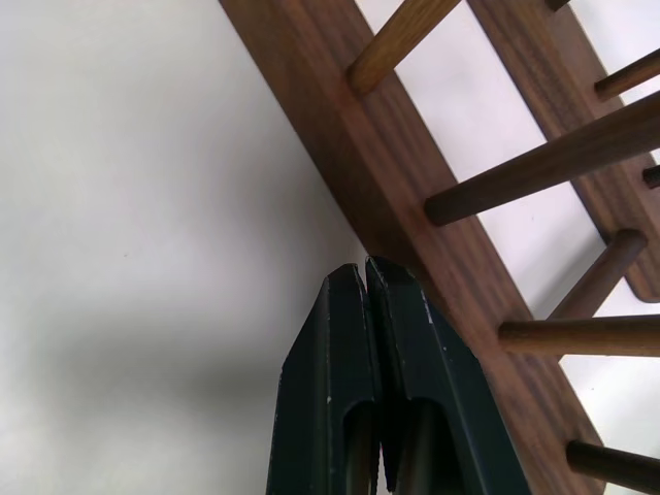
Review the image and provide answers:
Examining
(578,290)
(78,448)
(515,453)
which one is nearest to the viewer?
(515,453)

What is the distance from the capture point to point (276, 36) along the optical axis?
102mm

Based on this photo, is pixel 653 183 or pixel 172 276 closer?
pixel 172 276

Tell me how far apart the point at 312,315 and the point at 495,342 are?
58 millimetres

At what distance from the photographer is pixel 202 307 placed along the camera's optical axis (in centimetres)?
9.3

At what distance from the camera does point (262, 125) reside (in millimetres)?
110

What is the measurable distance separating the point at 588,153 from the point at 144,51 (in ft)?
0.33

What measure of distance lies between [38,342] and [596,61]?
8.36 inches

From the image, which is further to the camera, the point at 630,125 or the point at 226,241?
the point at 226,241

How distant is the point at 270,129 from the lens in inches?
4.36

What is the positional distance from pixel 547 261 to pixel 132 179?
0.14 metres

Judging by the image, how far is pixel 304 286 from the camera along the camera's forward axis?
105 mm

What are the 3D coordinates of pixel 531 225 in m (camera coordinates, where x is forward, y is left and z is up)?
(0.154, -0.079, 0.008)

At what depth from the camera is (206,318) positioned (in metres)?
0.09

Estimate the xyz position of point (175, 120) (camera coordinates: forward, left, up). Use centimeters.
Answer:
(9.9, 3.6, 3.1)

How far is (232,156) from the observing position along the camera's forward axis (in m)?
0.10

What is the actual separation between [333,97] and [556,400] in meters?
0.10

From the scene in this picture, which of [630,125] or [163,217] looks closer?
[630,125]

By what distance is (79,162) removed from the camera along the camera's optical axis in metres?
0.09

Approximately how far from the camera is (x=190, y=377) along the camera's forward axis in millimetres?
90

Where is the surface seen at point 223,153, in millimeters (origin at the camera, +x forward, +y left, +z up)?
(102, 25, 24)

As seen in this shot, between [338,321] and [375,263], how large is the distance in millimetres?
24

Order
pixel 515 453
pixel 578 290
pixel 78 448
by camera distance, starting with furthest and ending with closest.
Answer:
pixel 578 290
pixel 78 448
pixel 515 453
